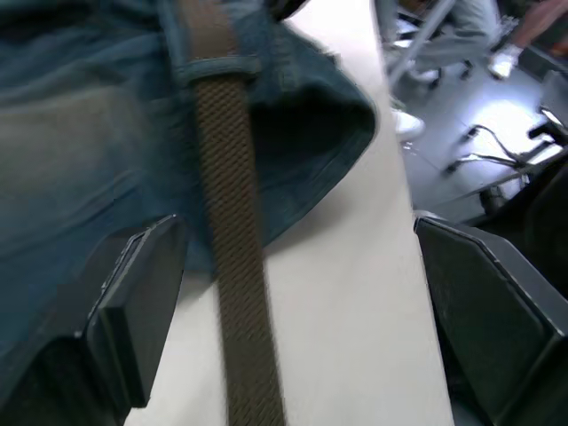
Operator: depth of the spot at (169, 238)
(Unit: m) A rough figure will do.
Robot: About 0.08m
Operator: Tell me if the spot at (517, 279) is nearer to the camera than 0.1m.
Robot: Yes
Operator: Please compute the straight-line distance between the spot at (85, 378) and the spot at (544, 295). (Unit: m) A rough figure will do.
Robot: About 0.08m
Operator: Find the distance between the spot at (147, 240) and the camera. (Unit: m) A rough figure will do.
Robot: About 0.07m
